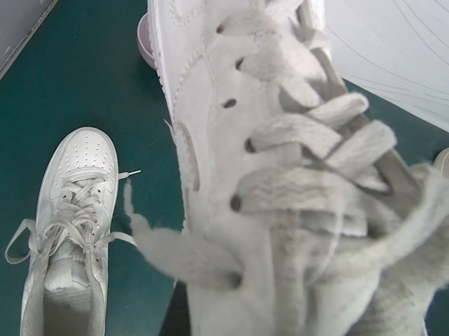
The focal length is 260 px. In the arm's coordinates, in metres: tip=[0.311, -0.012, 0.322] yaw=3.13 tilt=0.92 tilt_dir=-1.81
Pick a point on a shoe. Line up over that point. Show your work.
Shoe: at (65, 291)
Spot straight below the gripper: (144, 264)
Error right in the picture ≈ -0.081 m
Error up in the picture ≈ -0.020 m
Picture right, in the arm's axes = (cos(yaw), sin(yaw)) = (cos(3.13), sin(3.13)) = (-1.000, 0.012)
Picture up, in the arm's axes = (-sin(yaw), cos(yaw)) = (-0.012, -1.000)
Move = error right × picture right + error up × picture up = -0.081 × (-1.000, 0.012) + (-0.020) × (-0.012, -1.000) = (0.081, 0.019) m
Goal = tip + move = (0.311, -0.012) + (0.081, 0.019) = (0.392, 0.007) m
Length of the move = √(0.081² + 0.019²) = 0.083 m
Lined up before the move (within 0.02 m)? 0.083 ≥ 0.02, so no
